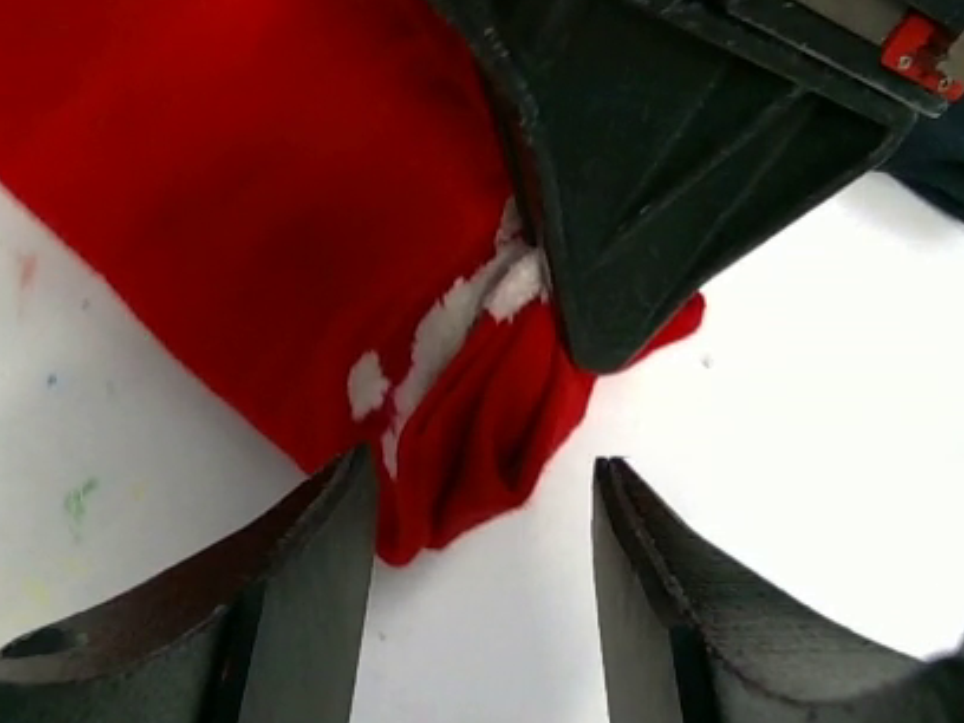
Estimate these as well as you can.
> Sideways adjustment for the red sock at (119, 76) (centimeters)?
left: 6.2
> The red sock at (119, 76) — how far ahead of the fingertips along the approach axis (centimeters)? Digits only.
5.4
